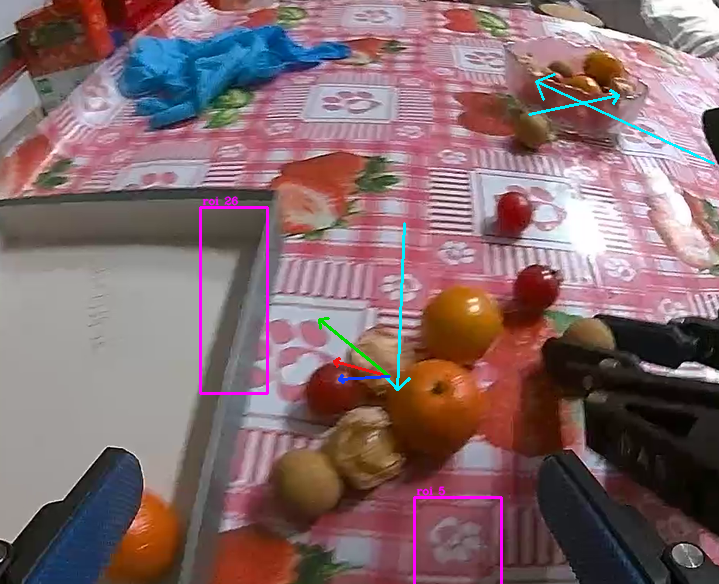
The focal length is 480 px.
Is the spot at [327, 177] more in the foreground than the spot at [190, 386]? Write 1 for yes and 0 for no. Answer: 0
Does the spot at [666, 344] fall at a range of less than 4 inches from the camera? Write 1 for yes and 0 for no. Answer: 0
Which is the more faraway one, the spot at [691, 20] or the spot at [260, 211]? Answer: The more distant is the spot at [691, 20].
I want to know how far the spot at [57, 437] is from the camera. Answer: Looks like 7.1 inches.
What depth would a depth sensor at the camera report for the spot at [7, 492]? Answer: I'd estimate 6.4 inches.
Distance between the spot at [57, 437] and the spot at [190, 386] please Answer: I'd say 2.8 inches.
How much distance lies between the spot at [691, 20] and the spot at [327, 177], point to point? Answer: About 64.5 inches, straight-line.
